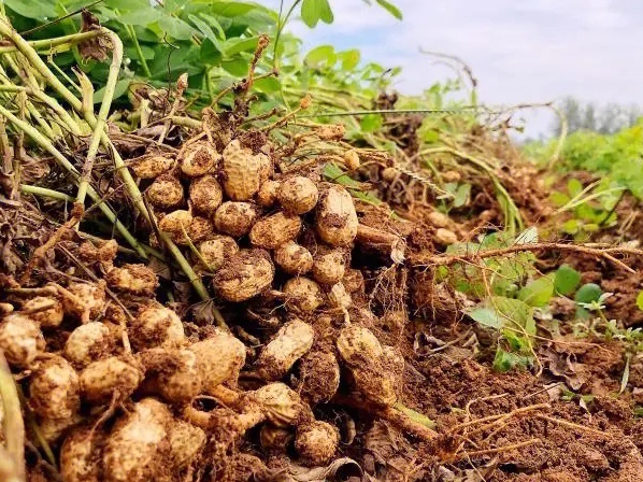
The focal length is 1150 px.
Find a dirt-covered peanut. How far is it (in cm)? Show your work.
Pixel: (195, 367)
Opposite edges: (148, 373), (245, 353)
Apparent size = sqrt((245 - 148)^2 + (373 - 353)^2) = 99 px
Real size ≈ 3.7 cm
Distance from the camera = focal length * real size / apparent size = 1150 * 3.7 / 99 = 43.0 cm
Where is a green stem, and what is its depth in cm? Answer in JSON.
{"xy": [46, 147], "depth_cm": 50.1}
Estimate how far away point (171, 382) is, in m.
0.423
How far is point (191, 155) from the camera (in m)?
0.509
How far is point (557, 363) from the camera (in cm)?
60.6
